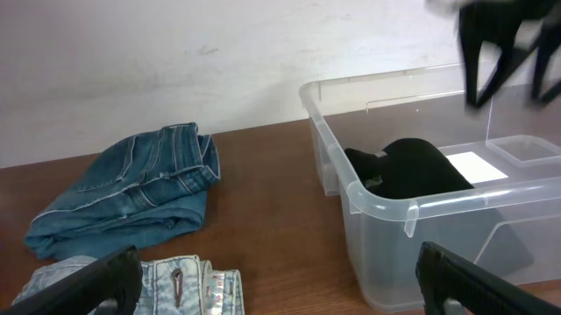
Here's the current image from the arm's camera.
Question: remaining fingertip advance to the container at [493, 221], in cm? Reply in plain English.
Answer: The axial distance from the jaws to the container at [493, 221] is 7.9 centimeters.

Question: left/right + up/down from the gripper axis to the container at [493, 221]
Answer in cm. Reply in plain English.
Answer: The in-plane displacement from the gripper axis to the container at [493, 221] amounts to 14.2 centimeters to the right and 4.8 centimeters down.

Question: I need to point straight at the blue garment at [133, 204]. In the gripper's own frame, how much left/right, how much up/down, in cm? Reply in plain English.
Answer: To line the gripper up with the blue garment at [133, 204] in its own frame, it should move 17.8 centimeters to the left and 12.8 centimeters down.

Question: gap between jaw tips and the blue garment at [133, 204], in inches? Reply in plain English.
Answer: From the end effector fingertips to the blue garment at [133, 204] it is 12.0 inches.

